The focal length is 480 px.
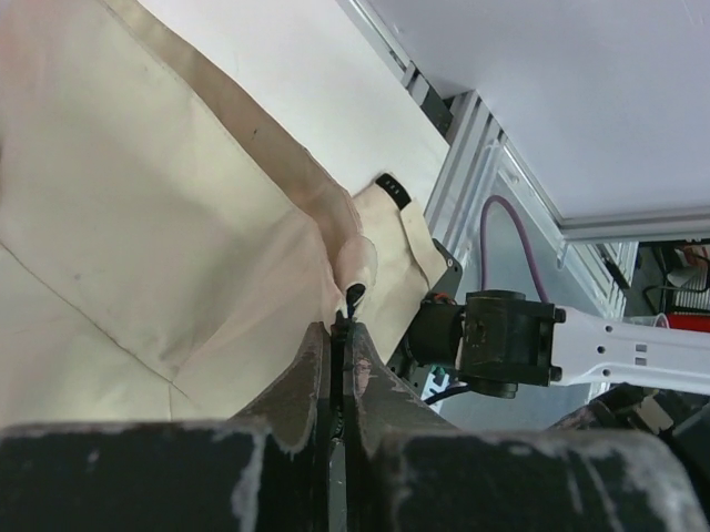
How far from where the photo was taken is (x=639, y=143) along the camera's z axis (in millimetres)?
581

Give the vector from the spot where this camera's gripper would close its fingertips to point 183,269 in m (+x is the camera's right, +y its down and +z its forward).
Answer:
(-0.084, -0.017, 0.098)

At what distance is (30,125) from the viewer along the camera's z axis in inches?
8.79

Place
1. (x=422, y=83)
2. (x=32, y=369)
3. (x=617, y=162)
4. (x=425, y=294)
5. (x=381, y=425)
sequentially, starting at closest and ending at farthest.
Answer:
1. (x=381, y=425)
2. (x=32, y=369)
3. (x=425, y=294)
4. (x=422, y=83)
5. (x=617, y=162)

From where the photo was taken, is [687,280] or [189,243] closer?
[189,243]

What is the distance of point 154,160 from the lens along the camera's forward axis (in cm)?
22.6

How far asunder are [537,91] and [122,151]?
1.627 ft

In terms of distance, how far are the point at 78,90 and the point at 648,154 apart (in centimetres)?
61.6

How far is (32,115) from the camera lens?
222mm

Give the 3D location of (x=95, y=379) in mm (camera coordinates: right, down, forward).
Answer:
(-139, 61, 252)

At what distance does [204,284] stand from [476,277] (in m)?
0.408

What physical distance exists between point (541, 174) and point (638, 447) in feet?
2.350

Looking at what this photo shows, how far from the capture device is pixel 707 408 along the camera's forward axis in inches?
6.64

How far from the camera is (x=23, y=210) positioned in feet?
0.763

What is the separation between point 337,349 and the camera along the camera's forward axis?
11.5cm

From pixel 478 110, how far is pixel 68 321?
1.703 ft

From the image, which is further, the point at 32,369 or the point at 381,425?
the point at 32,369

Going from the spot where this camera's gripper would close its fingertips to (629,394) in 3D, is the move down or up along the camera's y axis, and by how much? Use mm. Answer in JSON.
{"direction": "down", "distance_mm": 26}

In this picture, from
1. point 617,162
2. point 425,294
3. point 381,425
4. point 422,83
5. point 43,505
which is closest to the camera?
point 43,505

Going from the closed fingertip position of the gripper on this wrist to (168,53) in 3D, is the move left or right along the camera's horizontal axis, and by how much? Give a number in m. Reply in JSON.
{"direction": "left", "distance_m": 0.079}

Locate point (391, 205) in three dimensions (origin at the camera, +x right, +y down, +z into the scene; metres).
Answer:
(0.034, -0.058, 0.461)

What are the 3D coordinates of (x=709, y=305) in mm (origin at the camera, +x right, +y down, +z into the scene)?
(2526, 281, 3432)

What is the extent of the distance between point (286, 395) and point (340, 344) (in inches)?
1.31

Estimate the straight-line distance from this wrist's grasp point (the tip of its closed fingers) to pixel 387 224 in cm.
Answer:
31.7

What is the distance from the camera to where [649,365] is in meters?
0.369

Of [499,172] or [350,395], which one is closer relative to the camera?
[350,395]

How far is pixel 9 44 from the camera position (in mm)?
221
